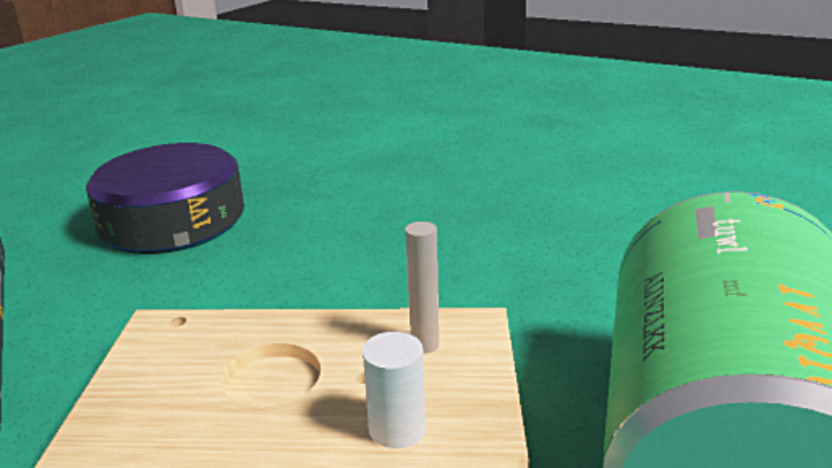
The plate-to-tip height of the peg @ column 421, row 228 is 1.9 in.
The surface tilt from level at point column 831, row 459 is 90 degrees.
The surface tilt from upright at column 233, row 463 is 90 degrees.
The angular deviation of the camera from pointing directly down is 62 degrees.
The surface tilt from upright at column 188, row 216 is 0 degrees.
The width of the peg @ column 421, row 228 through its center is 0.4 in.
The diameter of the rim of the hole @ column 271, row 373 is 1.4 in.
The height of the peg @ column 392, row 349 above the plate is 1.2 in.
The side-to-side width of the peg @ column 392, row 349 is 0.7 in.
